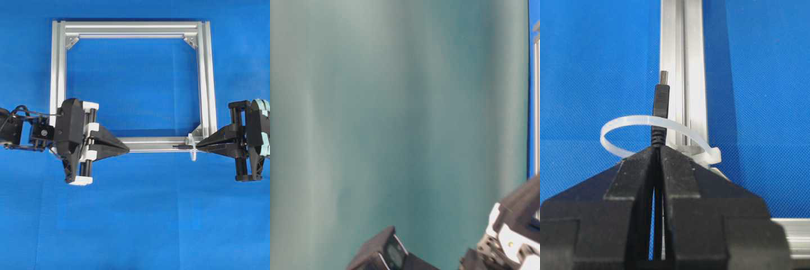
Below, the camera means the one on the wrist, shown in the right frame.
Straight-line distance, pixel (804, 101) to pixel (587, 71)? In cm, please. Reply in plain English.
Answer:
They're about 15.4 cm apart.
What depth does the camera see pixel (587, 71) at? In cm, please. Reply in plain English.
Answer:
That's 26.4 cm.
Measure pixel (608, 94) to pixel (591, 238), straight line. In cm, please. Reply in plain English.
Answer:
19.6 cm or so.
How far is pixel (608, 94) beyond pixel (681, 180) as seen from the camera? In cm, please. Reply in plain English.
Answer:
15.6 cm more distance.
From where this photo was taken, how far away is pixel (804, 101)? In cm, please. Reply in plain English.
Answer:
25.5 cm or so.
